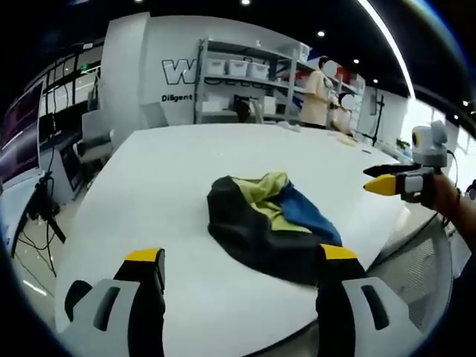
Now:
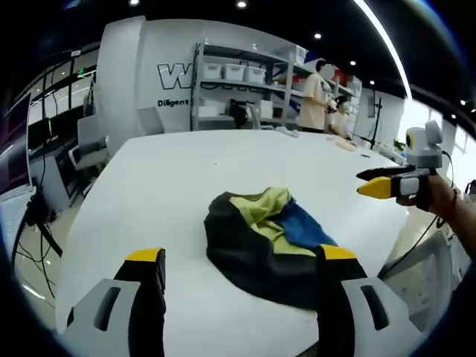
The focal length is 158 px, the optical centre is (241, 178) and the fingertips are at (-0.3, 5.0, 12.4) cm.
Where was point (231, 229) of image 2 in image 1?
[232, 205]
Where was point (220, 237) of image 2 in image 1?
[222, 212]
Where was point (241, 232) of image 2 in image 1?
[241, 209]
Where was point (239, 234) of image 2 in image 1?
[240, 211]
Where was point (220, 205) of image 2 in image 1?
[222, 184]
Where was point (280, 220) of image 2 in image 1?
[279, 201]
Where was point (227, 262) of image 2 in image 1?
[227, 236]
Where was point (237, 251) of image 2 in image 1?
[237, 226]
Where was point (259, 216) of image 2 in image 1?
[258, 196]
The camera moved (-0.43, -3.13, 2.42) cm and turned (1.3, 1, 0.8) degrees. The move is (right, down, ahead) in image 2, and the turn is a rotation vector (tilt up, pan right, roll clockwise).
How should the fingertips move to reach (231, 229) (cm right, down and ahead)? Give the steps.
In image 1: (232, 205)
Lens distortion: too large to triangulate
Estimated depth ≈ 25.7 cm
Right of the camera ≈ -1.6 cm
Down from the camera ≈ 8.7 cm
Offset = (right, down, depth) − fingertips = (-1.6, 8.7, 25.7) − (-0.3, 5.0, 12.4) = (-1.3, 3.7, 13.3) cm
Is that point where the fingertips would close? no
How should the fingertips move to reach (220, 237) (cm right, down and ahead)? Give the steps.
In image 1: (222, 212)
Lens distortion: too large to triangulate
Estimated depth ≈ 24.6 cm
Right of the camera ≈ -3.4 cm
Down from the camera ≈ 9.8 cm
Offset = (right, down, depth) − fingertips = (-3.4, 9.8, 24.6) − (-0.3, 5.0, 12.4) = (-3.1, 4.8, 12.2) cm
Is that point where the fingertips would close? no
